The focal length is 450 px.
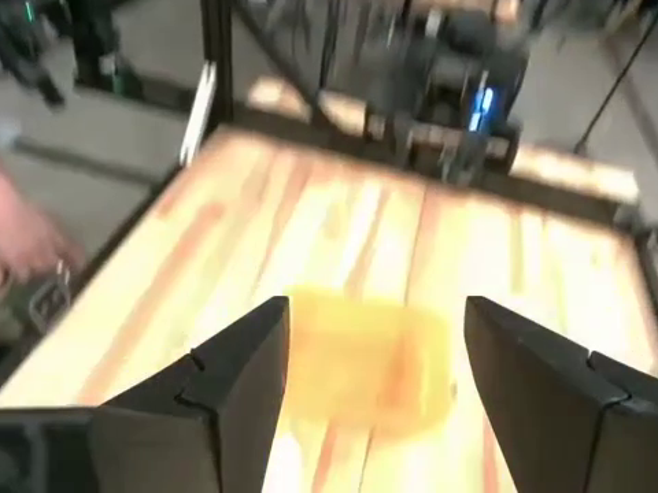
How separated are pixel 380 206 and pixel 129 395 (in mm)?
646

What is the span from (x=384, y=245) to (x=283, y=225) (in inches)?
5.83

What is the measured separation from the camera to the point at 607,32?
339.7cm

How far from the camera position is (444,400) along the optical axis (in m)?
0.450

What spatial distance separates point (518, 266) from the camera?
64.2 centimetres

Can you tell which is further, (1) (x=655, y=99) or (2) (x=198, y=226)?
(1) (x=655, y=99)

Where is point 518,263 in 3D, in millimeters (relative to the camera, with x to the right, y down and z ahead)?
(281, 25, 646)

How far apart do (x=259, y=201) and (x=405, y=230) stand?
0.221 m

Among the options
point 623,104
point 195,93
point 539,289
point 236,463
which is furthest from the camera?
point 623,104

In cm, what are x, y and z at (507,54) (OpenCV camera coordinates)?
(20.8, -22.4, 50.7)

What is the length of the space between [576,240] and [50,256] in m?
0.737

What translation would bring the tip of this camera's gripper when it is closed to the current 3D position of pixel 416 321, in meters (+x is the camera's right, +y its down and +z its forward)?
(0.083, 0.065, 0.385)

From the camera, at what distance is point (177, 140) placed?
746 millimetres

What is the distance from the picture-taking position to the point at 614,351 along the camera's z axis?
22.07 inches

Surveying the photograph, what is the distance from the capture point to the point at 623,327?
58.8 cm

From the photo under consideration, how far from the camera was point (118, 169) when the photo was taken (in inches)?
26.84

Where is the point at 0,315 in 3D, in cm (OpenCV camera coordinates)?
(-35.0, 7.4, 48.4)

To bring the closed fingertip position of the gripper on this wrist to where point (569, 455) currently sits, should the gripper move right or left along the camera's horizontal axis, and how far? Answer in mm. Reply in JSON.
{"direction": "right", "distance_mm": 22}

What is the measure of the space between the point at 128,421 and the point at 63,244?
1.905 feet

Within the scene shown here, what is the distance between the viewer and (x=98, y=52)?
2.481 ft

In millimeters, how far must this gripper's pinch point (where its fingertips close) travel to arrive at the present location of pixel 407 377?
421

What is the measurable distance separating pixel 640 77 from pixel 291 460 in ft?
12.646

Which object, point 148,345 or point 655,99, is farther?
point 655,99

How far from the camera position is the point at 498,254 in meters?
0.655

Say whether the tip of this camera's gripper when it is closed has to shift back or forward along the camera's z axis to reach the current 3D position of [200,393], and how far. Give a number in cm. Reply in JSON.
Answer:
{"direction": "back", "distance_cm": 4.6}

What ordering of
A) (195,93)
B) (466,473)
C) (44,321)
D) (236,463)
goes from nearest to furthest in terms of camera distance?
(236,463)
(466,473)
(44,321)
(195,93)

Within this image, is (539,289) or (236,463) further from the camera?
(539,289)
